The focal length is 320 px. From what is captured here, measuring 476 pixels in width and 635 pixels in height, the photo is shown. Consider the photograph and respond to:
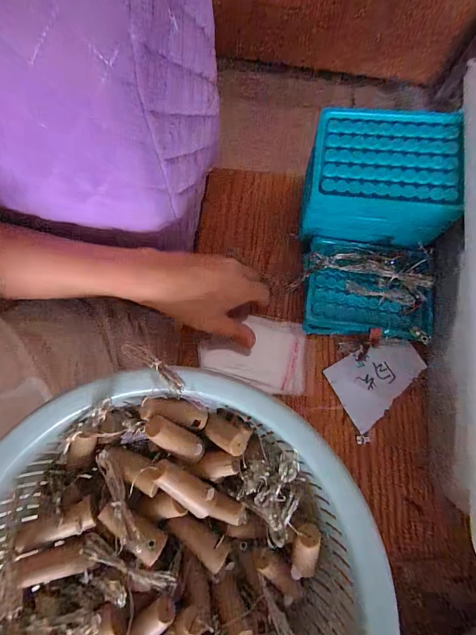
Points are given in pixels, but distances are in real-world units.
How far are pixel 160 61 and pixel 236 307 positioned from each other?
18.7 cm

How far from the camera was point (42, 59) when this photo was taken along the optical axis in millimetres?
165

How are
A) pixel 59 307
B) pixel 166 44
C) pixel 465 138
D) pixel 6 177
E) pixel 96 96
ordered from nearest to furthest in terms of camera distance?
pixel 96 96 → pixel 166 44 → pixel 6 177 → pixel 465 138 → pixel 59 307

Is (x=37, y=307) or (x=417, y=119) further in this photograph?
(x=37, y=307)

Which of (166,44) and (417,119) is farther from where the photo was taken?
(417,119)

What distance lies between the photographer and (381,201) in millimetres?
280

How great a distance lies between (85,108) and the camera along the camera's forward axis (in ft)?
0.59

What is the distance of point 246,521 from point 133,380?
14.1 cm

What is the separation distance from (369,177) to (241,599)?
0.36 metres

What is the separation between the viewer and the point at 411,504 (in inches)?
12.36

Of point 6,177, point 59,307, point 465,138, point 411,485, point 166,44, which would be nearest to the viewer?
point 166,44

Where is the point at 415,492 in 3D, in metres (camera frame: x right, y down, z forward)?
(0.171, 0.169, 0.314)

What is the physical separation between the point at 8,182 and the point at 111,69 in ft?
0.44

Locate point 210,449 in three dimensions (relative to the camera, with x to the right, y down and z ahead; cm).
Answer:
(-2.1, 10.4, 25.4)

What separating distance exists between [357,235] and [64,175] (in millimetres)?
271

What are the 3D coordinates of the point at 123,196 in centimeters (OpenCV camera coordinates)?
(-9.0, -9.5, 24.9)

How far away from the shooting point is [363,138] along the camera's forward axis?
0.29 metres

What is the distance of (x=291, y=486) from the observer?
25.3cm

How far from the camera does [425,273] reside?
0.31 m

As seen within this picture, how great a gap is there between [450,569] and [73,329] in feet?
1.41

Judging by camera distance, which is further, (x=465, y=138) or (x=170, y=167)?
(x=465, y=138)

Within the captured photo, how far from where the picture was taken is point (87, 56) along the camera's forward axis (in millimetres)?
160

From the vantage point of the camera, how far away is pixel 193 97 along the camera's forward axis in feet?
0.88
